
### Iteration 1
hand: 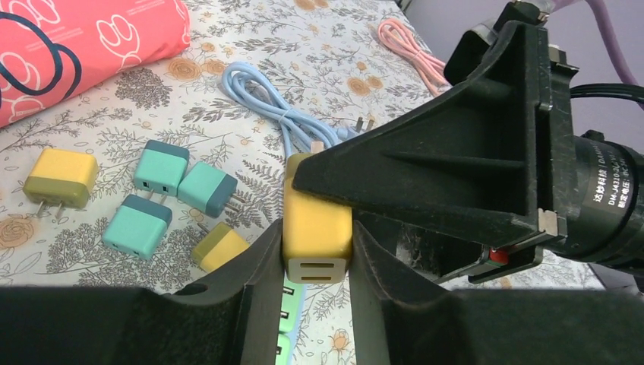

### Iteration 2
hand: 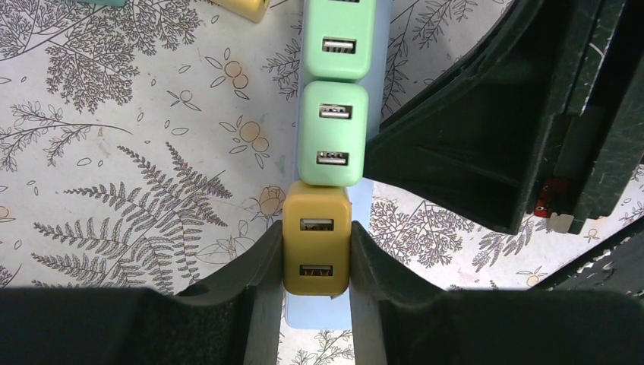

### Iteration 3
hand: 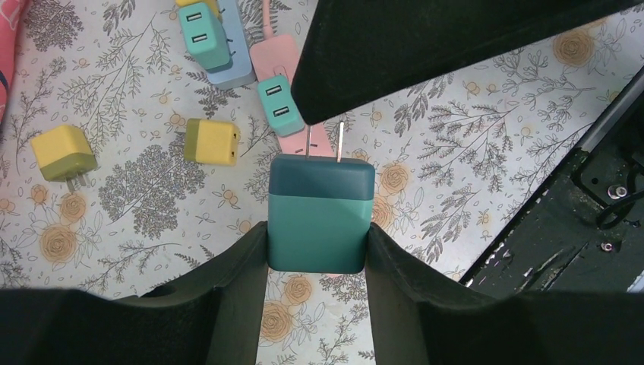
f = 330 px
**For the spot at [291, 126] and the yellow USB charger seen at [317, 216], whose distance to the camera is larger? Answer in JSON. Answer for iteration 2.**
{"estimate": "spot at [291, 126]"}

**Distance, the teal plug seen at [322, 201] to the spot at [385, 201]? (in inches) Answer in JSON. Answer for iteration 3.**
{"estimate_in": 8.4}

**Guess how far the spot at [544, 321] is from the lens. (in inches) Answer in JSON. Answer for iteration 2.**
{"estimate_in": 1.3}

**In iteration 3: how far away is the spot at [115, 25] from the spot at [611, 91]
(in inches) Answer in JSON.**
{"estimate_in": 20.1}

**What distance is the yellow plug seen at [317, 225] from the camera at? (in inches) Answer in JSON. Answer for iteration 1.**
{"estimate_in": 4.8}

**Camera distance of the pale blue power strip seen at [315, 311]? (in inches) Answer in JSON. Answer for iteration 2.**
{"estimate_in": 7.4}

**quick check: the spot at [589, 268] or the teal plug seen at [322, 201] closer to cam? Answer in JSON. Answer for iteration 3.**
{"estimate": "teal plug seen at [322, 201]"}

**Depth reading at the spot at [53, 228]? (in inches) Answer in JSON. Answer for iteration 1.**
{"estimate_in": 10.9}

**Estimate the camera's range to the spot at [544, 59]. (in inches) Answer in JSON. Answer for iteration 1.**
{"estimate_in": 5.2}

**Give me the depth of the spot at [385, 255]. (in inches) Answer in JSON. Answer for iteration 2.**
{"estimate_in": 4.0}

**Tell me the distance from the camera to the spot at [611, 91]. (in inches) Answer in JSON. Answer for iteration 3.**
{"estimate_in": 12.7}

